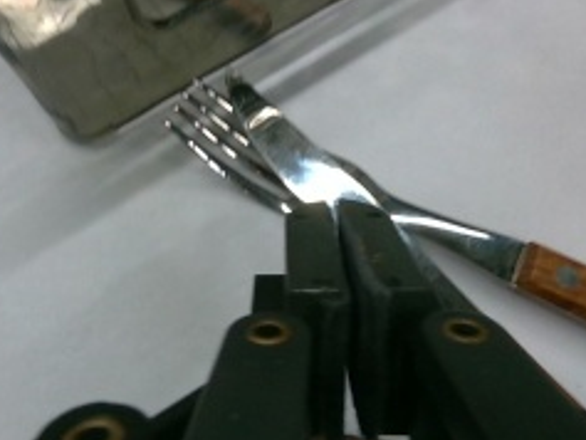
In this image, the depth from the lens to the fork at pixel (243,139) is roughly six inches.
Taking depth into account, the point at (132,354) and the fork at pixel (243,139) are three inches apart.
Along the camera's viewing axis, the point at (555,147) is seven inches out.
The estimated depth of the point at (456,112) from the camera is seven inches.
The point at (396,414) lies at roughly three inches from the camera.
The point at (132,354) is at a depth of six inches.
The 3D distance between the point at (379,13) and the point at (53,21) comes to four inches.
